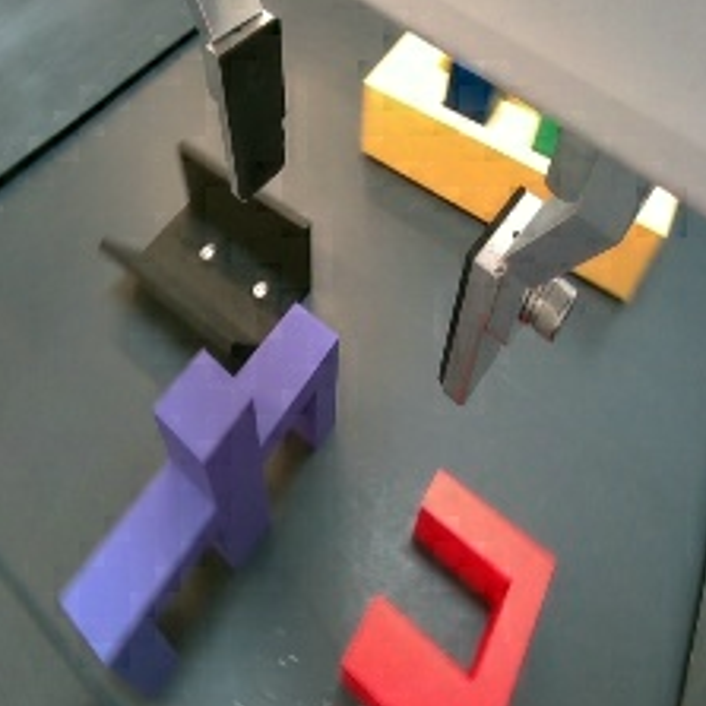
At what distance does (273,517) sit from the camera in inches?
11.32

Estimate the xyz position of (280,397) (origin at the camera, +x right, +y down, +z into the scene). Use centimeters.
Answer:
(-3.7, 1.7, 24.7)

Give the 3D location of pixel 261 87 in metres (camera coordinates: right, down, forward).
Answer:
(-0.029, -0.063, 0.155)

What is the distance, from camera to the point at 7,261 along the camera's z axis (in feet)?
1.207

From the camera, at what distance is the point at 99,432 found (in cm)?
30.6

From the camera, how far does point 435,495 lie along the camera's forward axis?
26.7 centimetres

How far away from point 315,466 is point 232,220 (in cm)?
15.9

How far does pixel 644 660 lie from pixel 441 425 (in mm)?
141

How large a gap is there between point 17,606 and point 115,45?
0.394 meters

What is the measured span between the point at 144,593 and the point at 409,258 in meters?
0.265

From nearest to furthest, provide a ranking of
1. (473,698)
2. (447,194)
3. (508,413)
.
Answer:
1. (473,698)
2. (508,413)
3. (447,194)

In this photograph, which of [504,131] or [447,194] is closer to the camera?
[504,131]

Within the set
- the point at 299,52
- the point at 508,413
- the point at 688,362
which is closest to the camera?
the point at 508,413

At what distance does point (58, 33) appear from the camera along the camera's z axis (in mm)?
433

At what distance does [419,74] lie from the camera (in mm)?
409

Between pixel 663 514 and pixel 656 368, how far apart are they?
3.33 inches

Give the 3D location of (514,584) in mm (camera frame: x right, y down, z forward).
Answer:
(80, 86, 248)

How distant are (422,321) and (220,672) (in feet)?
0.708

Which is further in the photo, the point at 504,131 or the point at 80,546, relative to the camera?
the point at 504,131

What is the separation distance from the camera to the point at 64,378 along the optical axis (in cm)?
32.2

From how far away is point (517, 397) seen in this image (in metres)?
0.335

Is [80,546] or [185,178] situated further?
[185,178]

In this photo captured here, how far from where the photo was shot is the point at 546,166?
36.1cm
